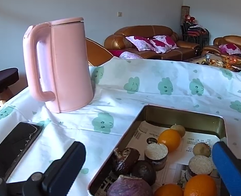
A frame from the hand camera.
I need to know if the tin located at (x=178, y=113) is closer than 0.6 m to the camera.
yes
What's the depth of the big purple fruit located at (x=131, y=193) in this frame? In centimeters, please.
13.2 cm
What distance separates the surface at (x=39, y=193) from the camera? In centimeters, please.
5.7 cm
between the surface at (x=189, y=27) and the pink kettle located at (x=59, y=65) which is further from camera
the surface at (x=189, y=27)
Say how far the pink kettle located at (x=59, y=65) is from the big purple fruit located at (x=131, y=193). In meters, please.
0.294 m
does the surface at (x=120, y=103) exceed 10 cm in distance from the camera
yes
